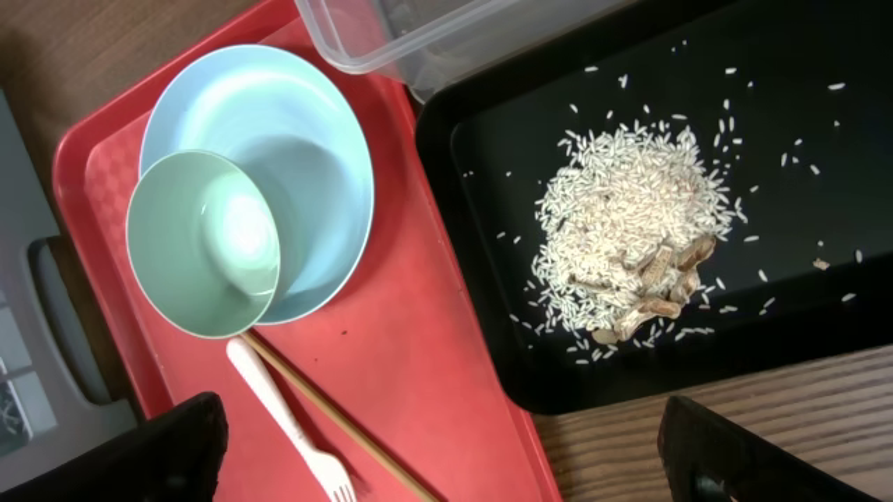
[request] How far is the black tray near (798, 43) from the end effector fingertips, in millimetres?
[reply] 261 mm
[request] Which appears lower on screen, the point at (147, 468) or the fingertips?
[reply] The point at (147, 468)
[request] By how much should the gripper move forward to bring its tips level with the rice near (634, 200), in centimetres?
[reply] 16.7 cm
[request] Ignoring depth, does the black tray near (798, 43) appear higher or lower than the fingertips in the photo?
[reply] Higher
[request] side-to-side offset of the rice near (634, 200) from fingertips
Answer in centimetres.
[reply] Right 10.5 cm
